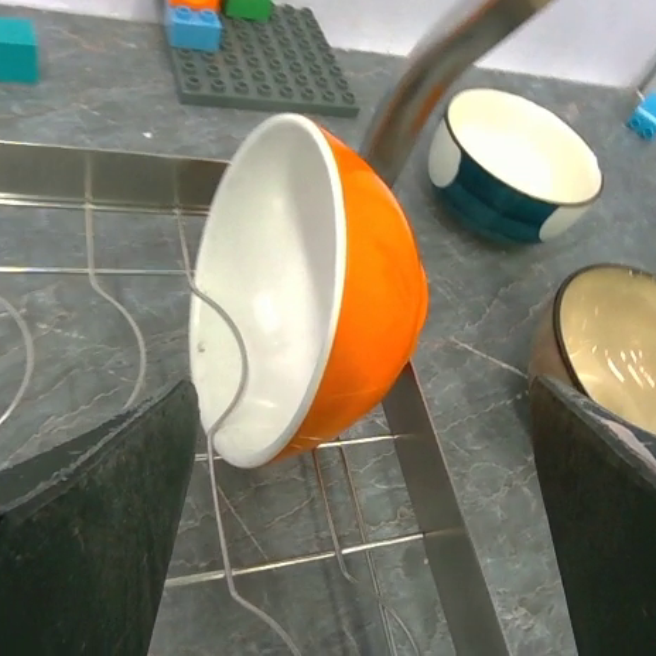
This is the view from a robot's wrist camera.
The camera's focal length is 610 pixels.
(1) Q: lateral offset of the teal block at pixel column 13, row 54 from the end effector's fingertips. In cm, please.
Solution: Should be 19.8 cm to the left.
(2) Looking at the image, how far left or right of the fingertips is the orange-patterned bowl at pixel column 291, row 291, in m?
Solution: 0.026 m to the left, approximately.
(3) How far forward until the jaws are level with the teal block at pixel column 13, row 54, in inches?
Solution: Approximately 10.0 in.
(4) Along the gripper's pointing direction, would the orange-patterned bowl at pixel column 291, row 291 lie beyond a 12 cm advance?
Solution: No
